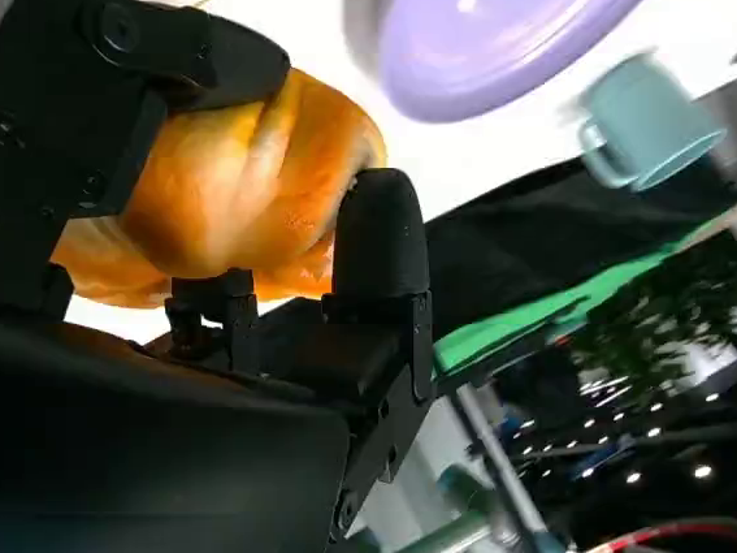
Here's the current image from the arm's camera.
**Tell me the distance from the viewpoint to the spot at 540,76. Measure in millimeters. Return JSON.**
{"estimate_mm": 338}

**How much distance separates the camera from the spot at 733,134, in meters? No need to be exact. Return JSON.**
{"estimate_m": 1.64}

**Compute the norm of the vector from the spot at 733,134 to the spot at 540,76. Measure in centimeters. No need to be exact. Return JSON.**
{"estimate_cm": 171}

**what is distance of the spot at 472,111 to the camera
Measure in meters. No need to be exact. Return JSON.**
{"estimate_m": 0.33}

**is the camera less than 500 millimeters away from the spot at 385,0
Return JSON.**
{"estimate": true}

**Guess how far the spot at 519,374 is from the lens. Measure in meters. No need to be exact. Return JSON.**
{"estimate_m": 3.33}

